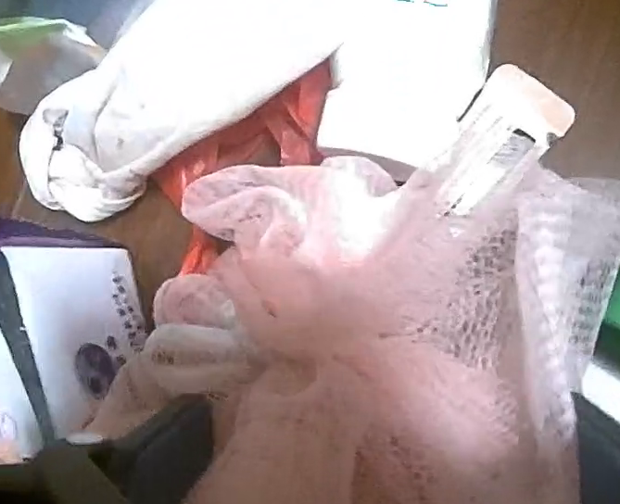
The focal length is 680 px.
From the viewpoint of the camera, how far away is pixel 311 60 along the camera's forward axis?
0.183 meters

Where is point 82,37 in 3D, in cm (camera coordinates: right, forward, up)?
(-7.0, 19.2, 6.3)

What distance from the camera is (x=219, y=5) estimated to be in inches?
7.03

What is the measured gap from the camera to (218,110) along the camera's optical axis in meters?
0.184

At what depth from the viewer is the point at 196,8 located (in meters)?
0.180

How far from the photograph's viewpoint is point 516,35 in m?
0.202

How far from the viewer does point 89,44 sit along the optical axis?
0.193 metres

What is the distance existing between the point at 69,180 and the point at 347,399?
12.6 cm

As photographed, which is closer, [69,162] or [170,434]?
[170,434]

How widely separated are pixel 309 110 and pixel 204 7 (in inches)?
1.67

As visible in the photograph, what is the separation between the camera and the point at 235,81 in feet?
0.595

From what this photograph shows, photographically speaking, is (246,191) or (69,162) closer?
(246,191)

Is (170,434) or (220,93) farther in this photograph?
(220,93)

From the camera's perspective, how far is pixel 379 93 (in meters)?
0.183

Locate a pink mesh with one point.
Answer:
(399, 319)

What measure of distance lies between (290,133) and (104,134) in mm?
55

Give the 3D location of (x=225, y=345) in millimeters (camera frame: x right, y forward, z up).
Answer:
(-19, 152, -21)

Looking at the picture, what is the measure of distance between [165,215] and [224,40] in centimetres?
7.1
